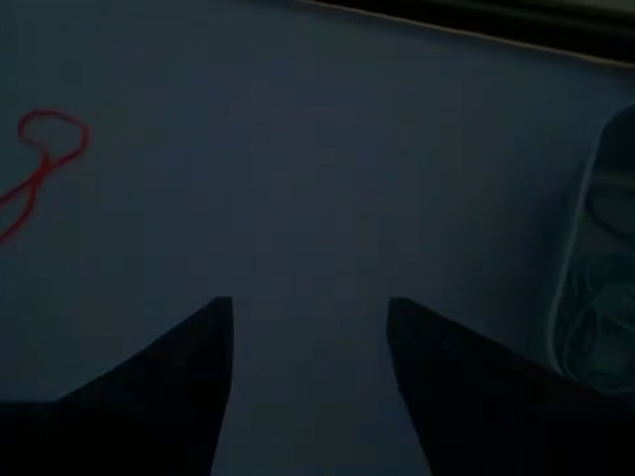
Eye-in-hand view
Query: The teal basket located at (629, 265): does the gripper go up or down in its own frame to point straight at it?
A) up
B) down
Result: B
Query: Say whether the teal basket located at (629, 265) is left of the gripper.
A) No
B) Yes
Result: A
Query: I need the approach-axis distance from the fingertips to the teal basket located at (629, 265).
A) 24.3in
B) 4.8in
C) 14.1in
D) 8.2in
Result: B
